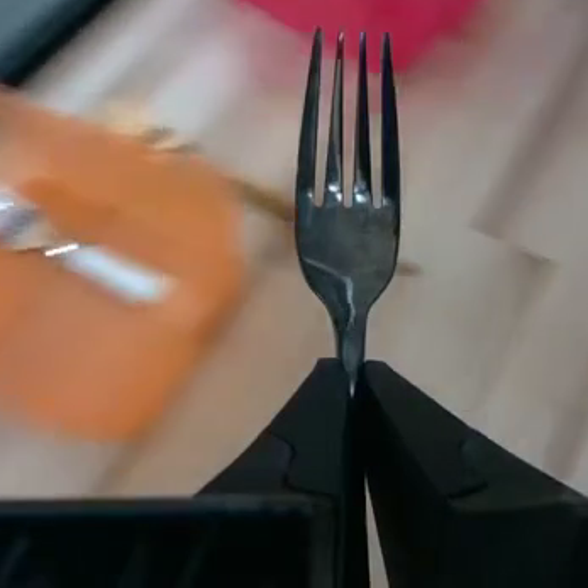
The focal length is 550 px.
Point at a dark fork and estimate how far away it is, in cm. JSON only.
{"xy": [344, 232], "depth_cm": 11.1}
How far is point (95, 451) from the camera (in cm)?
25.5
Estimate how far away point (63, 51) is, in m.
0.398
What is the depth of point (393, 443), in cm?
7.6
